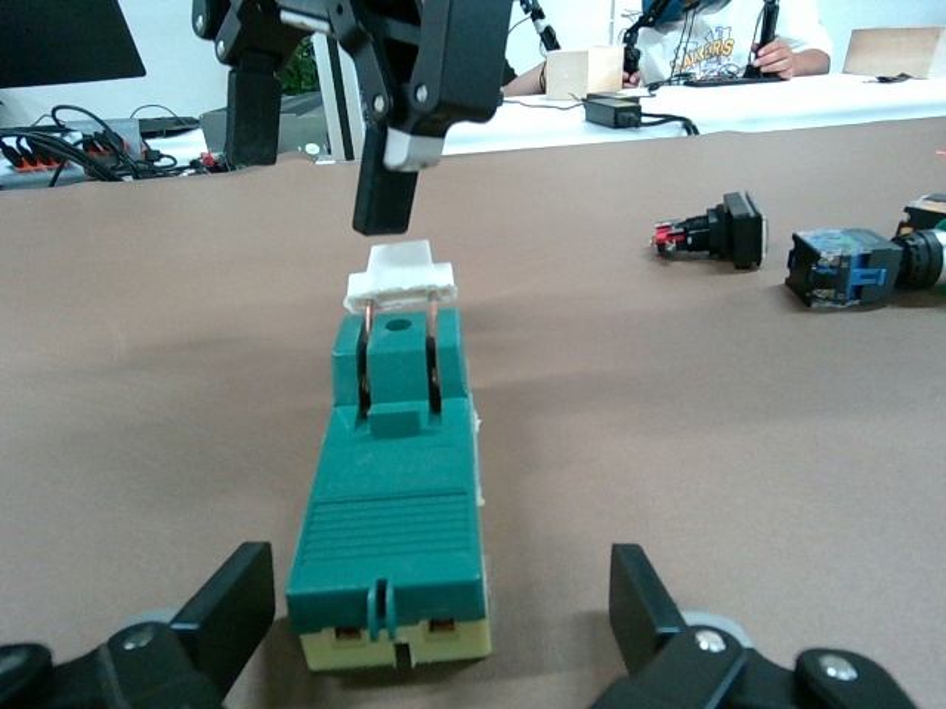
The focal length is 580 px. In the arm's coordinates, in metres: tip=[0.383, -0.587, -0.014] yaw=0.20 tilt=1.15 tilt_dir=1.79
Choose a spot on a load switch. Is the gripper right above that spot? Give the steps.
Load switch: at (392, 489)
Going straight down, the gripper lands at: (441, 577)
Offset right in the image: about -0.009 m
Offset up in the image: about -0.002 m
Image right, in the arm's axes = (cos(yaw), sin(yaw)) = (cos(0.20), sin(0.20)) = (0.980, 0.199)
Image up, in the arm's axes = (-sin(yaw), cos(yaw)) = (-0.199, 0.980)
Move = offset right * image right + offset up * image up = -0.009 * (0.980, 0.199) + (-0.002) * (-0.199, 0.980) = (-0.008, -0.004) m
Goal = tip + move = (0.383, -0.587) + (-0.008, -0.004) = (0.375, -0.591) m
Distance to move = sqrt((-0.008)^2 + (-0.004)^2) = 0.009 m
Lined up (within 0.02 m)? 0.009 < 0.02, so yes
